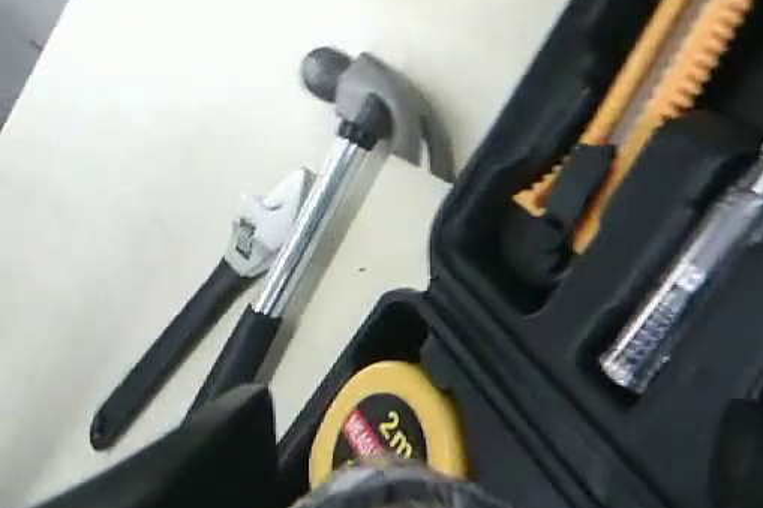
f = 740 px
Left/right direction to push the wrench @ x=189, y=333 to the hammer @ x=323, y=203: right.
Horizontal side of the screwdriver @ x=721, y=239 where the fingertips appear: left
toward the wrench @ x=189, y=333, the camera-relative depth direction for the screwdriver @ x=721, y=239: farther
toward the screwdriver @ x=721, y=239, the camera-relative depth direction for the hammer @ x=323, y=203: closer
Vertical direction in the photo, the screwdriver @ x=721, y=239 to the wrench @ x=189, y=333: down.
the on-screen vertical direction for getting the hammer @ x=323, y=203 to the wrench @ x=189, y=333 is down
